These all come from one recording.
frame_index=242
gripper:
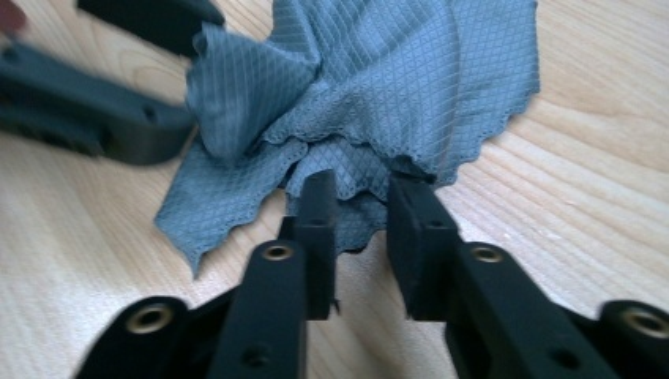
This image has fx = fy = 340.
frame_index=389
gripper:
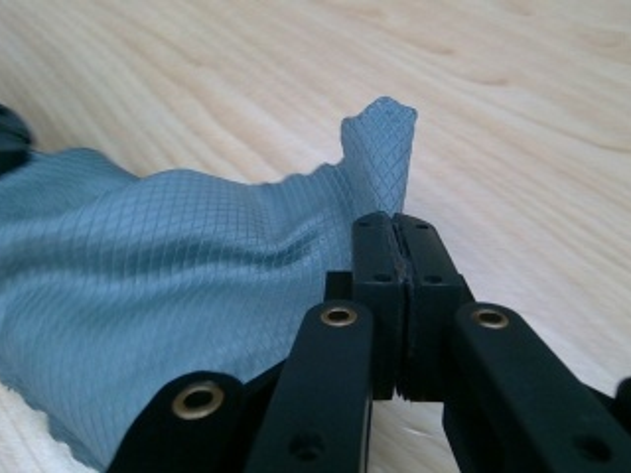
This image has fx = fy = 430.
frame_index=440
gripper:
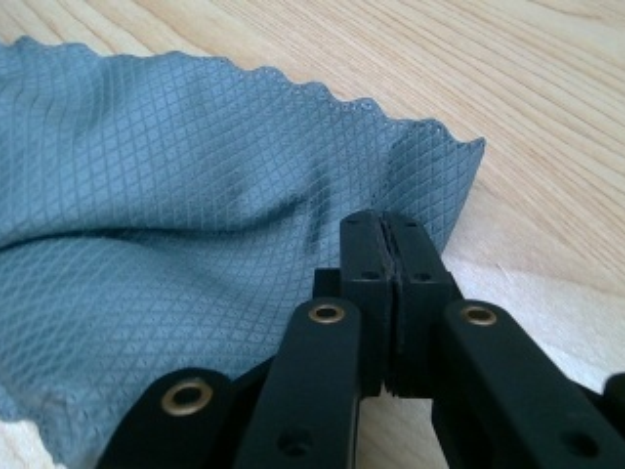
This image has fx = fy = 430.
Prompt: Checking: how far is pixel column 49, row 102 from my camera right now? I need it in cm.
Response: It's about 11.6 cm away.

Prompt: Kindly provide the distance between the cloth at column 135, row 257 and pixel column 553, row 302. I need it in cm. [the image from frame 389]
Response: Best guess: 13.8 cm.

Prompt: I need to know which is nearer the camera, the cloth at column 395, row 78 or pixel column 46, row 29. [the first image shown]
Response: The cloth at column 395, row 78.

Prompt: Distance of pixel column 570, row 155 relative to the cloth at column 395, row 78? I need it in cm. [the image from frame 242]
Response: It's about 8.0 cm.

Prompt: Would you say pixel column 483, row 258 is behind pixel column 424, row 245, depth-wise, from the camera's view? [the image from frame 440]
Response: yes

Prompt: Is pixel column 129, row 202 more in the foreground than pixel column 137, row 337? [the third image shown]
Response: no

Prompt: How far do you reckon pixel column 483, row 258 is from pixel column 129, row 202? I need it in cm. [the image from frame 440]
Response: About 9.4 cm, straight-line.

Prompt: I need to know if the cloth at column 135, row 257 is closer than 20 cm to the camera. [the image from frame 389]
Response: yes

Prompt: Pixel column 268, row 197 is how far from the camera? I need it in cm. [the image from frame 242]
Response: 10.7 cm, roughly.

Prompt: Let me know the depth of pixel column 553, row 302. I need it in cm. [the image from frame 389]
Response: That's 14.5 cm.

